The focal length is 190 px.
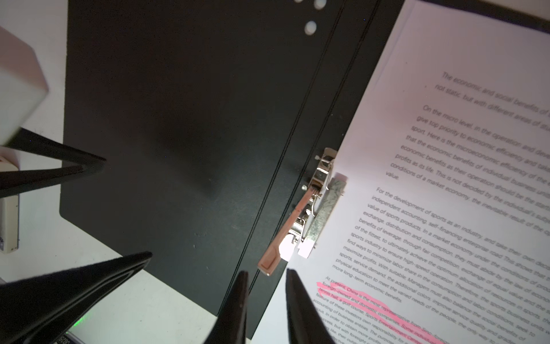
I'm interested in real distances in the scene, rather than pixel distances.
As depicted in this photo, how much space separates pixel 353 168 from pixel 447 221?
0.072 m

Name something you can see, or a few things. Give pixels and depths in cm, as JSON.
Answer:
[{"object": "metal spine clip", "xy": [315, 208], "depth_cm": 15.7}]

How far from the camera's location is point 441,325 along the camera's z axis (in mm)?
152

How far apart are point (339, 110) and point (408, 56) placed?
1.91 inches

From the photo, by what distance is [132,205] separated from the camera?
20.8cm

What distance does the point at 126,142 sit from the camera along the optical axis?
19.1 centimetres

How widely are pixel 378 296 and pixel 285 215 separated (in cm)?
9.9

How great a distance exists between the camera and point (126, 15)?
0.533 ft

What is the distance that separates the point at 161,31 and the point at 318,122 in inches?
5.69

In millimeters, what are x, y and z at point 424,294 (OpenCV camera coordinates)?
(124, 90, 150)

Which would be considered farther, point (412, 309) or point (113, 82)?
point (113, 82)

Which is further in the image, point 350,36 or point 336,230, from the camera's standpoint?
point 336,230

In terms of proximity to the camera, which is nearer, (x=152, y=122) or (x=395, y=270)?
(x=395, y=270)

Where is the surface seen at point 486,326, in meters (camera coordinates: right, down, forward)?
(0.164, 0.108, 0.143)

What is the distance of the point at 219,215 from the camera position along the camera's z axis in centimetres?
18.2

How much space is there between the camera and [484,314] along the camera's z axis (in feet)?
0.465

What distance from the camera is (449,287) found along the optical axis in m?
0.144

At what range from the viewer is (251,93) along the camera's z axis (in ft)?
0.492
